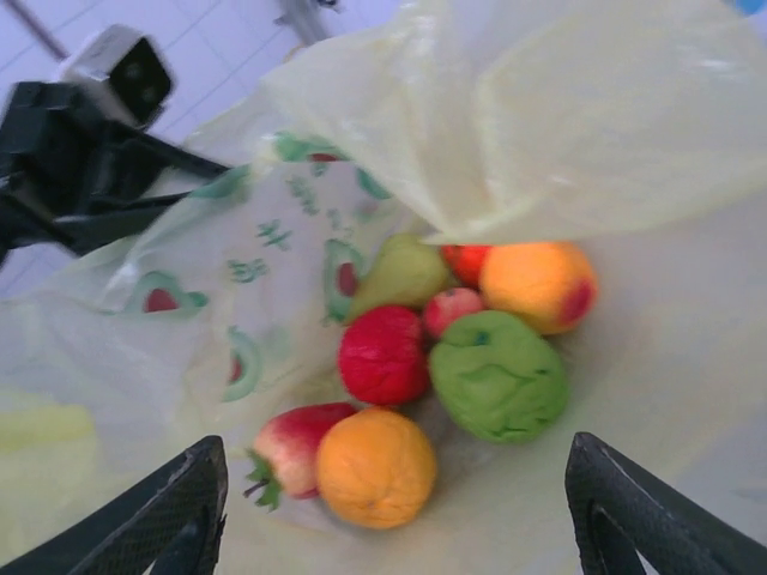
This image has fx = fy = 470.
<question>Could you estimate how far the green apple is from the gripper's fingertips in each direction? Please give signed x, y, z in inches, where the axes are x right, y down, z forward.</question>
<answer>[2.2, 0.4, 5.9]</answer>
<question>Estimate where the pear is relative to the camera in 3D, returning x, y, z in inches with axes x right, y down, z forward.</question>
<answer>[0.4, -0.4, 12.9]</answer>
